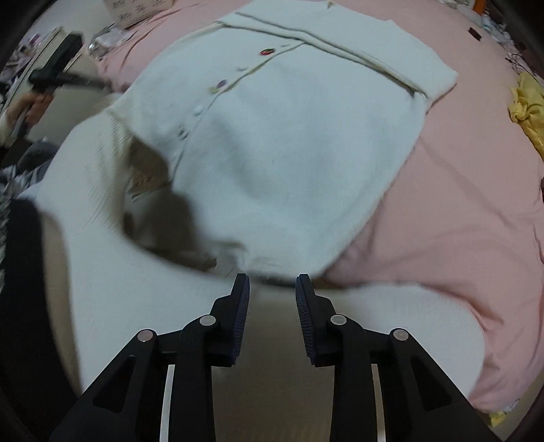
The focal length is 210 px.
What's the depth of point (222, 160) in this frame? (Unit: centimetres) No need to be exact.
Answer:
23
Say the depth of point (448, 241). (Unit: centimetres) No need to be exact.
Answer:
16
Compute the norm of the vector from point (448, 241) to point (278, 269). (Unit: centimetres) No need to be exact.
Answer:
19
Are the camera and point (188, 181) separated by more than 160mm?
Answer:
yes
